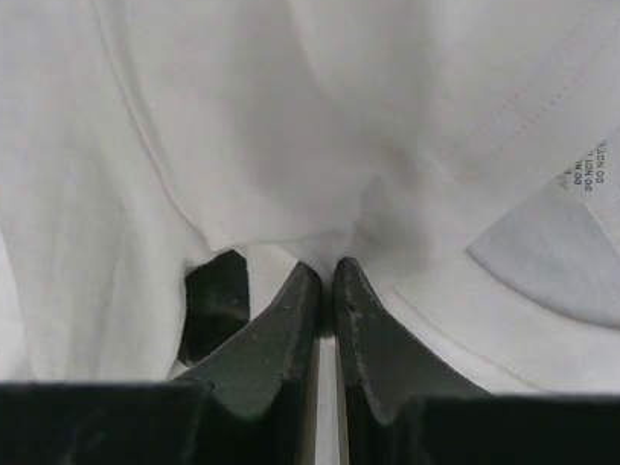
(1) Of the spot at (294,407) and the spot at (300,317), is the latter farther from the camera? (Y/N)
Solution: Y.
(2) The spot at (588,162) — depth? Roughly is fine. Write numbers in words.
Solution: Fifteen centimetres.
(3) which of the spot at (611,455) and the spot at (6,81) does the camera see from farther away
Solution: The spot at (6,81).
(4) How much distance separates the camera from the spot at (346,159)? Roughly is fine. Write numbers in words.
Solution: Fifteen centimetres.
